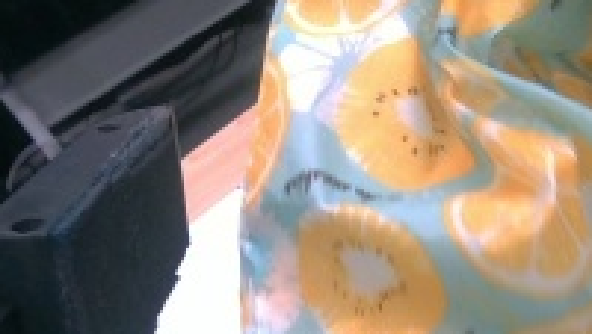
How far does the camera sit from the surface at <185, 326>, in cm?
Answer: Approximately 31.2 centimetres.
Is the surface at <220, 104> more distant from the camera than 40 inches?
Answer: yes
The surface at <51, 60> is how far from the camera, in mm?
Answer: 1602 millimetres, roughly.
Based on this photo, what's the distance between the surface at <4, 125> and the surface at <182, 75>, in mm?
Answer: About 653 millimetres apart.
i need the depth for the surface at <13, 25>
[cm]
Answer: Close to 153.1 centimetres.
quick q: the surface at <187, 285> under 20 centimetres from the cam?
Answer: no
